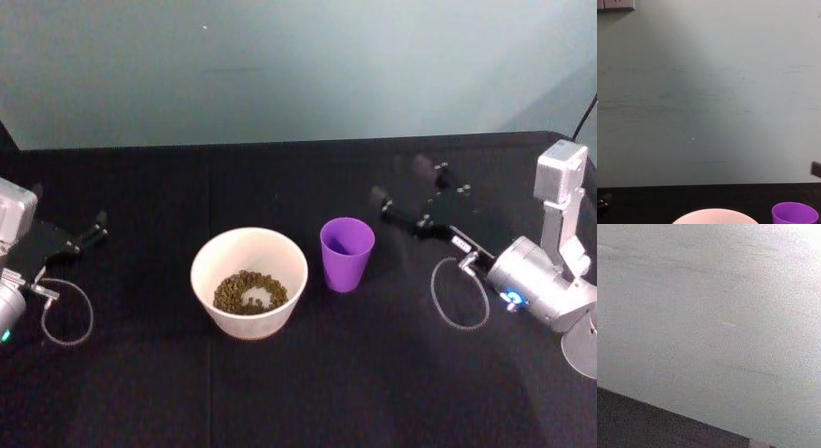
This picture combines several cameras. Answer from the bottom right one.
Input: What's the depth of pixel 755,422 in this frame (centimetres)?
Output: approximately 80.0 cm
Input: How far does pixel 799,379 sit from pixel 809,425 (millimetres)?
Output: approximately 88 mm
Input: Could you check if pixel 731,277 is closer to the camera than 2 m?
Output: yes
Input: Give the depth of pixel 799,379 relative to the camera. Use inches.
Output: approximately 28.7 in
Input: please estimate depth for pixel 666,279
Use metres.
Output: approximately 0.802 m
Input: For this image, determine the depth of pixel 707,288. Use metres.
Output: approximately 0.762 m
